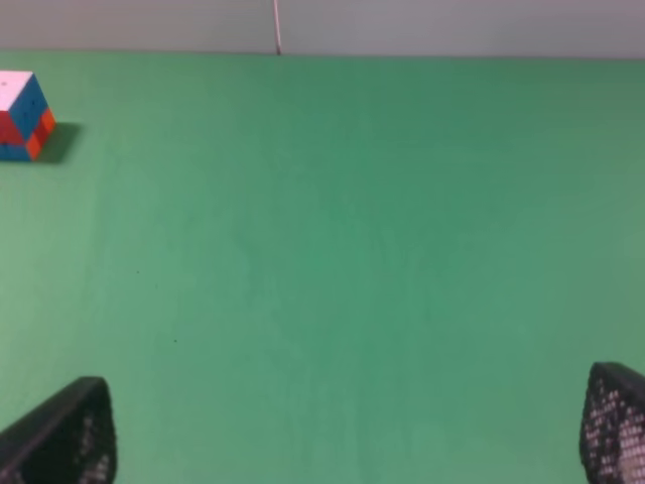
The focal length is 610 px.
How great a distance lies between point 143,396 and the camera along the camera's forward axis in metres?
0.384

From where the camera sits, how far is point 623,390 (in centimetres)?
10.2

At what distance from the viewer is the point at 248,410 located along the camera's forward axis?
0.376 meters

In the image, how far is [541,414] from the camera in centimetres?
37.0

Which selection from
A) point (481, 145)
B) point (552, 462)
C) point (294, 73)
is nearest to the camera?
point (552, 462)

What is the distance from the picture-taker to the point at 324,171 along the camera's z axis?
1.724 ft

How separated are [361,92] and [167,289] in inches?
11.35

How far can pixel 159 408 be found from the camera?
37.8cm

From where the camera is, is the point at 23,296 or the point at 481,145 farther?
the point at 481,145

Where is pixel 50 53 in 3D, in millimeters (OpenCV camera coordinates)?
(-285, -203, 648)

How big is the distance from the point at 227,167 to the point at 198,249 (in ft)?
0.317

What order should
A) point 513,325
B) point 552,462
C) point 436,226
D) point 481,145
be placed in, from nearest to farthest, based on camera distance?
point 552,462 → point 513,325 → point 436,226 → point 481,145

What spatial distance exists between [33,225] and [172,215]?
109 millimetres

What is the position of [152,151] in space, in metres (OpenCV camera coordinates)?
(-0.150, -0.084, 0.547)

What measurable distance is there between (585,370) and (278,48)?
432 mm

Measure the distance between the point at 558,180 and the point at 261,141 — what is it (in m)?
0.260

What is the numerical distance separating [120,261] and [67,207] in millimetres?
82

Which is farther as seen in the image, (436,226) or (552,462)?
(436,226)

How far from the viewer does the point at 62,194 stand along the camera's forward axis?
511 millimetres

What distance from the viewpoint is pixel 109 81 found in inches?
24.42

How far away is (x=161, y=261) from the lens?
1.510ft

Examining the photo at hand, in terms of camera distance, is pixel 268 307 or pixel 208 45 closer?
pixel 268 307

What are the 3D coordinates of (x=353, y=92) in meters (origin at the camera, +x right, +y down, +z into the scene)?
(0.033, -0.152, 0.604)
